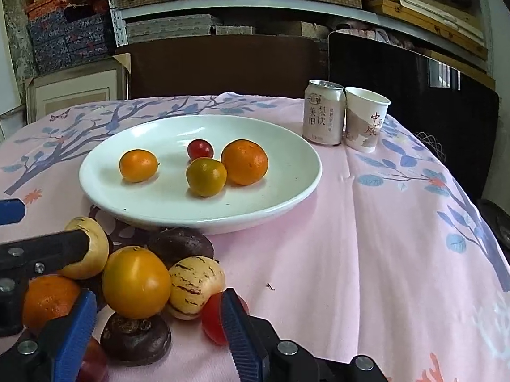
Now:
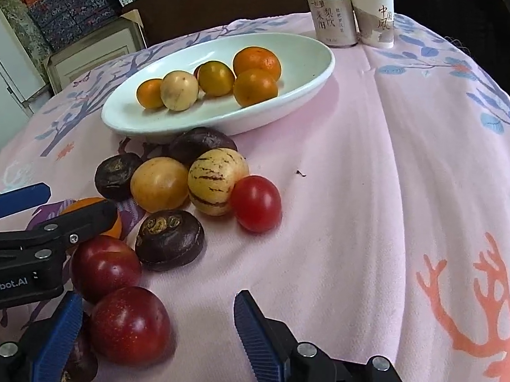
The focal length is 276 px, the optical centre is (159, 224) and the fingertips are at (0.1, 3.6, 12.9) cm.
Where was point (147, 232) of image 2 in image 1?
[117, 328]
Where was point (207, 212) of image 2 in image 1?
[177, 316]
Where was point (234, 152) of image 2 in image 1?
[214, 264]
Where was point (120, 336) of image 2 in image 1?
out of view
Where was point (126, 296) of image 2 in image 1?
out of view
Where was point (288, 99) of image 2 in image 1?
[272, 213]
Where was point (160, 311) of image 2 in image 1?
out of view
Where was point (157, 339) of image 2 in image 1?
out of view
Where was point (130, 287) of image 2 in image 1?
out of view
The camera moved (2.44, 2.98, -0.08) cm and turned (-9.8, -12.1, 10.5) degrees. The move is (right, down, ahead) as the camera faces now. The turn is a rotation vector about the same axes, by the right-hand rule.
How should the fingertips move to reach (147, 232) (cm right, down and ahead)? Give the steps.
Same point in image 1: (117, 328)
Lens distortion: too large to triangulate
Estimated depth ≈ 15.8 cm
Right of the camera = (x - centre x) * depth / focal length = (147 - 159) * 15.8 / 276 = -0.7 cm
Down from the camera = (y - centre y) * depth / focal length = (232 - 224) * 15.8 / 276 = 0.5 cm
From the fingertips = (right, down, depth) - fingertips = (-0.7, 0.5, 15.8) - (0.1, 3.6, 12.9) = (-0.8, -3.1, 2.9) cm
Would closing now pinch that exact spot? no
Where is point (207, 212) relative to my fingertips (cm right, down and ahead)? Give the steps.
Same point in image 1: (177, 316)
Lens distortion: too large to triangulate
Estimated depth ≈ 15.9 cm
Right of the camera = (x - centre x) * depth / focal length = (207 - 159) * 15.9 / 276 = 2.8 cm
Down from the camera = (y - centre y) * depth / focal length = (212 - 224) * 15.9 / 276 = -0.7 cm
From the fingertips = (right, down, depth) - fingertips = (2.8, -0.7, 15.9) - (0.1, 3.6, 12.9) = (2.7, -4.3, 3.0) cm
Would closing now pinch that exact spot? no
